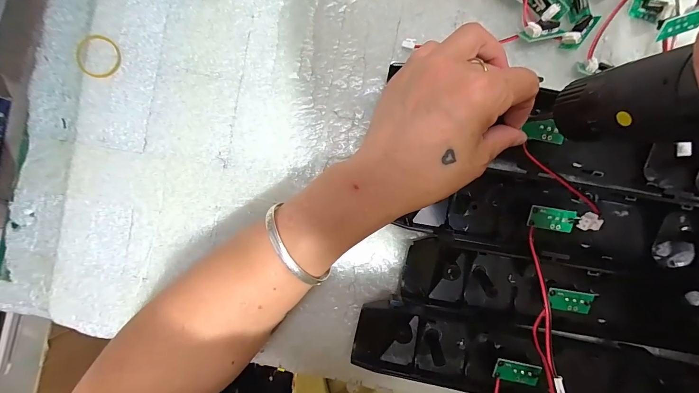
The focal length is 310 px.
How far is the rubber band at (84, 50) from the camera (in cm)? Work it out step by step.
Endpoints: (75, 56), (121, 56)
Real size ~ 3.4 cm
Size in pixels = 121 - 75 = 46 px
Distance from the camera = focal length * real size / size in pixels = 310 * 3.4 / 46 = 22.9 cm
